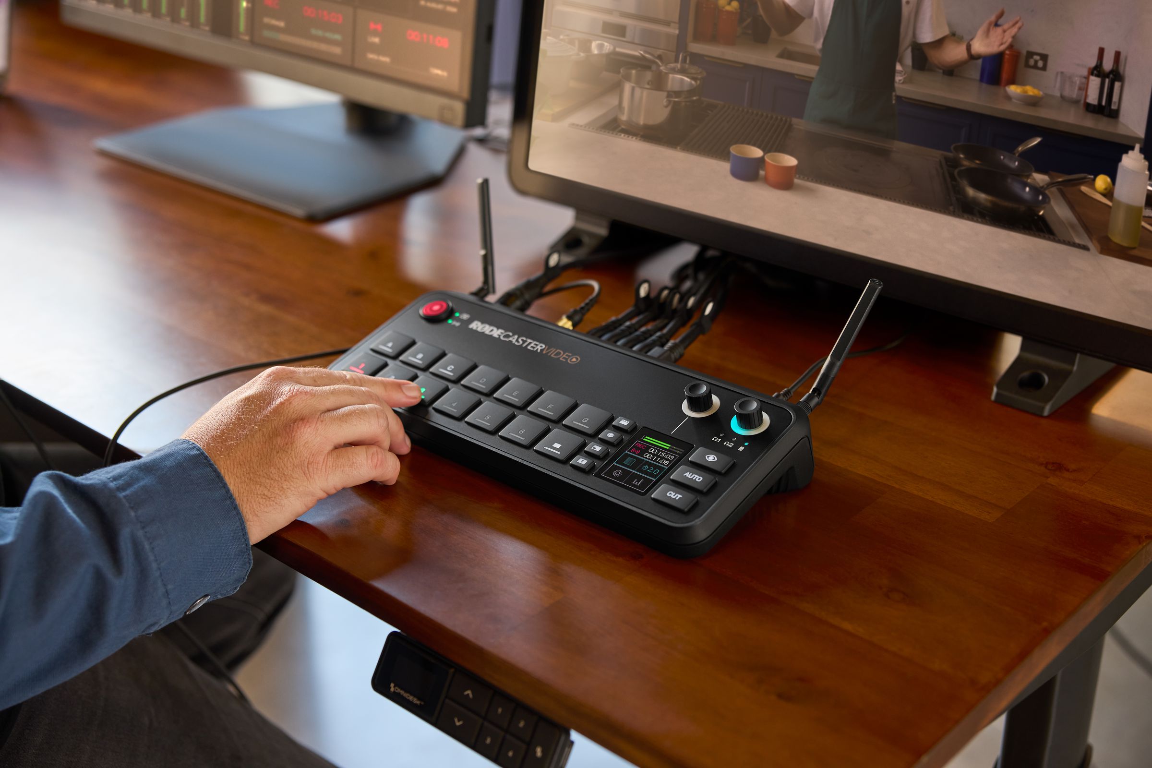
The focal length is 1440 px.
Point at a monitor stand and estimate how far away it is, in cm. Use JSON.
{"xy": [296, 154], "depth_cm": 116.5}
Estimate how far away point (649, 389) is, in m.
0.751
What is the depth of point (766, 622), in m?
0.650
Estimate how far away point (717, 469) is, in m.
0.696
